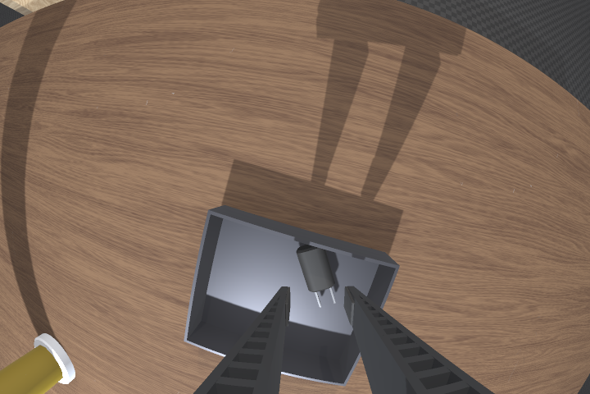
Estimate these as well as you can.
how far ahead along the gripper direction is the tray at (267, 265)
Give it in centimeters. 5.9 cm
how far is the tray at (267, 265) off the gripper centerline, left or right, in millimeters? 40 mm to the left
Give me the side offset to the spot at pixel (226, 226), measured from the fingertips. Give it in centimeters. 7.5 cm to the left
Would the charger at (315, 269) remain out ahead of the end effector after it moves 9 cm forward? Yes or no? No
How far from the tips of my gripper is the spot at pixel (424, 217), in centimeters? 12.4 cm
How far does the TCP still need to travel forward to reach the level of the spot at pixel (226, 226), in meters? 0.058 m
